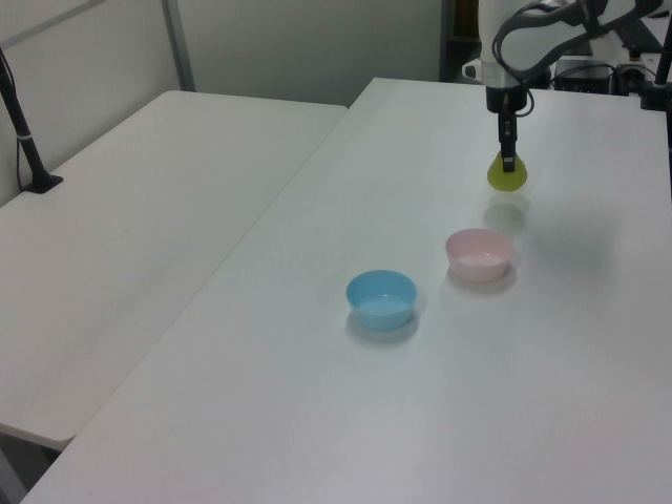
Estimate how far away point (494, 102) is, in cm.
119.4
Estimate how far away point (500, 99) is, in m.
1.182
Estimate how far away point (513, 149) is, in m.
1.209
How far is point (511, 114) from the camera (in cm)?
119.5
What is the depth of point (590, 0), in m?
0.929
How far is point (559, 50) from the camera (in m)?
0.986
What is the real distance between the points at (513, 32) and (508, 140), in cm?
23.8
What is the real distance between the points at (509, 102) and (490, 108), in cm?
4.0
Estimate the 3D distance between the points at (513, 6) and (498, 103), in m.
0.175
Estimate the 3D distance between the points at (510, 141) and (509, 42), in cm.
22.8
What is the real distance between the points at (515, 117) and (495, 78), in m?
0.116
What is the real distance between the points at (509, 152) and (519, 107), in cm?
8.6
